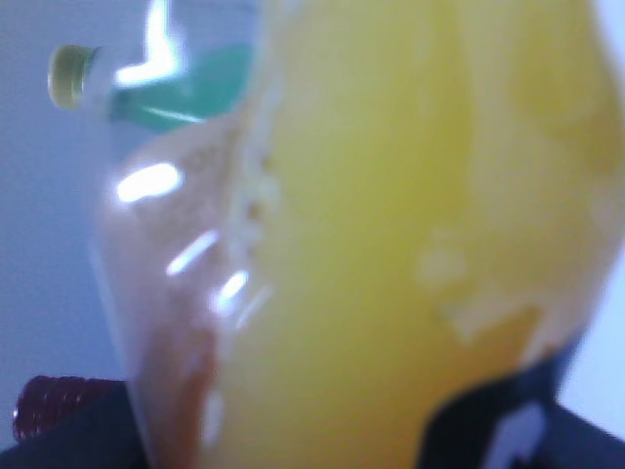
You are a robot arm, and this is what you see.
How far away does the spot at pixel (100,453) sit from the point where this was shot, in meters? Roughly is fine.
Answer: The spot at pixel (100,453) has a depth from the camera of 0.06 m.
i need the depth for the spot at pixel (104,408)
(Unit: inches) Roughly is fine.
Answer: The camera is separated from the spot at pixel (104,408) by 3 in.
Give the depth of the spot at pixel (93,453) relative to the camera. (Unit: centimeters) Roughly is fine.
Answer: The range from the camera to the spot at pixel (93,453) is 6 cm.
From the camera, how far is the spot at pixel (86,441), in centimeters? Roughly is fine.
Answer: Seen from the camera, the spot at pixel (86,441) lies at a depth of 7 cm.
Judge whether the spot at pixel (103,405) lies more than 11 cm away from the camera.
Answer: no
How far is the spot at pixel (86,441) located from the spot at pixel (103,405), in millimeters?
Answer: The estimated distance from the spot at pixel (103,405) to the spot at pixel (86,441) is 11 mm.
